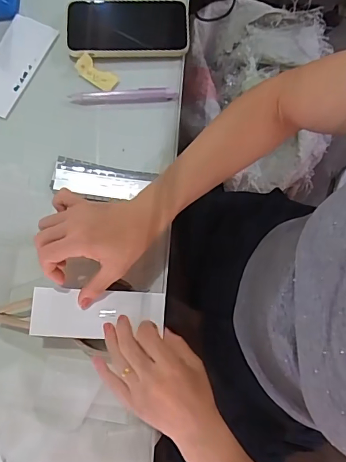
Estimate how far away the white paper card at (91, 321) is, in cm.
45.8
